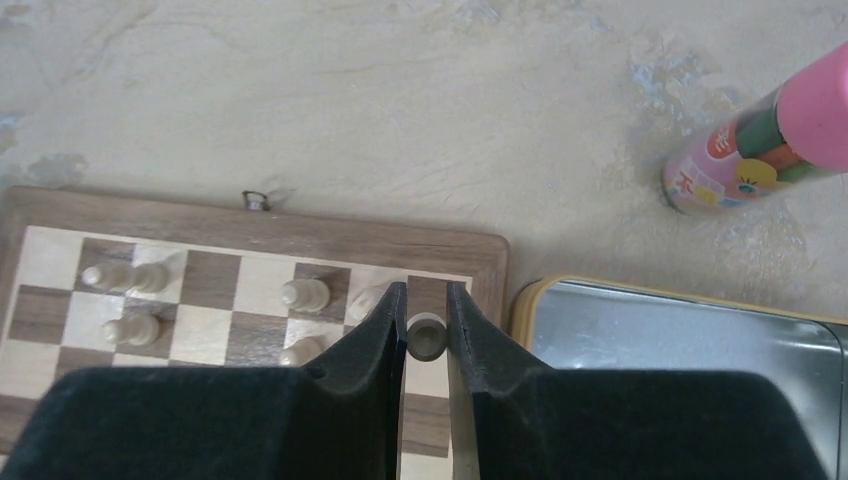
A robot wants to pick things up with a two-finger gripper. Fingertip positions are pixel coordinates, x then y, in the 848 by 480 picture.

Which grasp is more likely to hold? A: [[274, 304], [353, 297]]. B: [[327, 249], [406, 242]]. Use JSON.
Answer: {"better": "A", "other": "misses"}

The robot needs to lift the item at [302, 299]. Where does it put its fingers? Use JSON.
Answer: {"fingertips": [[314, 257], [314, 334]]}

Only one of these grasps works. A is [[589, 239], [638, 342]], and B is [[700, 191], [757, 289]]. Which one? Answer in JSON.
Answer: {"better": "A", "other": "finger_hits_object"}

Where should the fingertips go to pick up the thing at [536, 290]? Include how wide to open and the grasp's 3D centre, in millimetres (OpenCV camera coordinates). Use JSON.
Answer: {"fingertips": [[648, 268], [654, 325]], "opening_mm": 29, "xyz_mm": [114, 26, 224]}

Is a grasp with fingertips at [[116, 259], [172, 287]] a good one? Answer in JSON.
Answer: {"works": true}

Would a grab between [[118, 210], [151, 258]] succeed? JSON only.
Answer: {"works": false, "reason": "finger_hits_object"}

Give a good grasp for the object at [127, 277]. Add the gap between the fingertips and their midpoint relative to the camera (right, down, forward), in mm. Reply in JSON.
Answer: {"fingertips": [[117, 263], [166, 291]], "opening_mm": 31, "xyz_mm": [-151, 16, 224]}

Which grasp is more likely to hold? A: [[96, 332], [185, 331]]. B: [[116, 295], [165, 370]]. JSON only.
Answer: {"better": "A", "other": "blocked"}

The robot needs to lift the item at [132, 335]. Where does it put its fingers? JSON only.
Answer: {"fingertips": [[98, 330], [182, 333]]}

